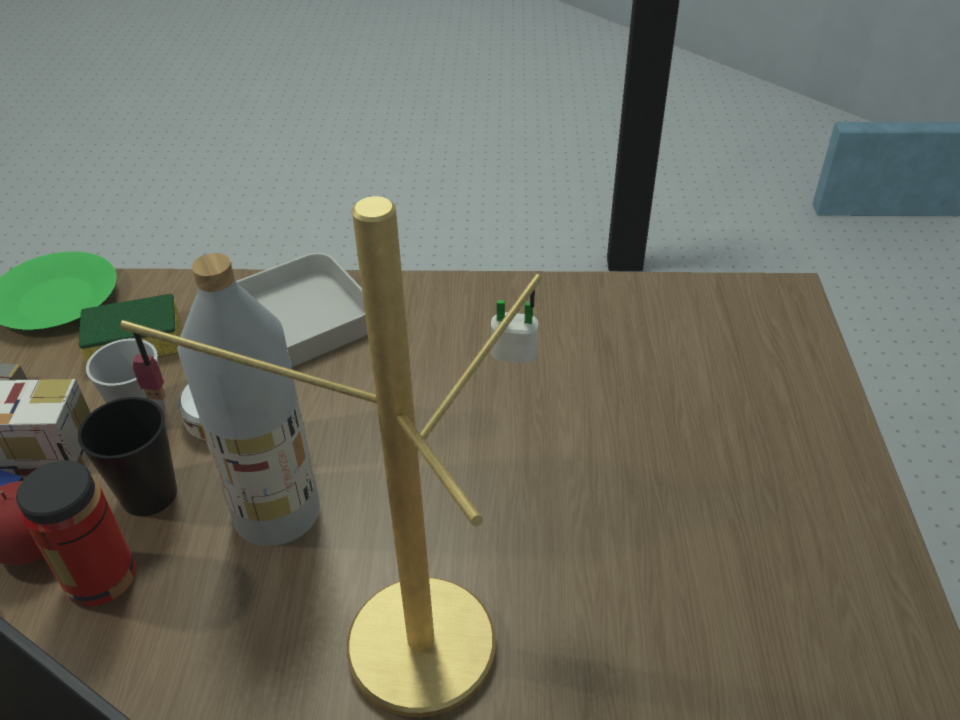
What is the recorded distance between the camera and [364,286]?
52.5 cm

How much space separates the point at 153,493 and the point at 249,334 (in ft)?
0.864

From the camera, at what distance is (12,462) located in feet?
3.112

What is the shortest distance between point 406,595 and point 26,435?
0.454m

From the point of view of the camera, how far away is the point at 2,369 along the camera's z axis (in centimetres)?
104.4

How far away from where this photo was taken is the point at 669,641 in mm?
813

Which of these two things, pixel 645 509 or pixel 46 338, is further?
pixel 46 338

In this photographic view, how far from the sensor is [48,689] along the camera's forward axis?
0.567 meters

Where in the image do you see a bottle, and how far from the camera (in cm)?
(248, 409), 76.8 cm

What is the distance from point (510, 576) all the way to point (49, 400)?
50.3 cm

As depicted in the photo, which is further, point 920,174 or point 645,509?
point 920,174

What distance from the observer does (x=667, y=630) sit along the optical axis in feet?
2.695

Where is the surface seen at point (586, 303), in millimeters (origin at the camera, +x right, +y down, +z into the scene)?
(136, -72, 1163)

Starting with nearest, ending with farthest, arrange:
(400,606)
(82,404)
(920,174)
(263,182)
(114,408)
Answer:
(400,606) < (114,408) < (82,404) < (920,174) < (263,182)

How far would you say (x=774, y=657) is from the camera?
80.1 centimetres

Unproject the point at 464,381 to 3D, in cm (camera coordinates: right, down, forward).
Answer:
(-1.1, 1.6, 66.4)

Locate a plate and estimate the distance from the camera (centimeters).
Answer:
(54, 289), 119.2 centimeters

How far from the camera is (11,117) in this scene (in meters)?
2.966

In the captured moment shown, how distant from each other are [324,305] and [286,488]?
366 millimetres
